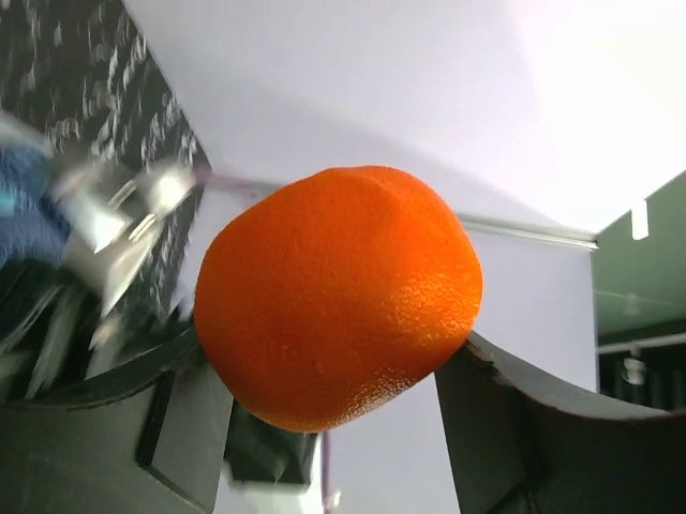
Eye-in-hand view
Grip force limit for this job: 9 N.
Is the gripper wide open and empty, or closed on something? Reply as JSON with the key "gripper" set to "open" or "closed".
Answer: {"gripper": "closed"}
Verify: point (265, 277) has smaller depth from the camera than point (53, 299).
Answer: yes
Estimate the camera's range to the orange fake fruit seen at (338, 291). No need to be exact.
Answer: roughly 0.09 m
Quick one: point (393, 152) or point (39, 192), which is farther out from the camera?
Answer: point (393, 152)
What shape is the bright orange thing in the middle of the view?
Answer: It is roundish, with a slightly lumpy outline.
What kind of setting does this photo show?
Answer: Indoors, with plain white surfaces behind
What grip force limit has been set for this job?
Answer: The grip force limit is 9 N.
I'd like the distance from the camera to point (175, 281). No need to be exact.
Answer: roughly 0.90 m
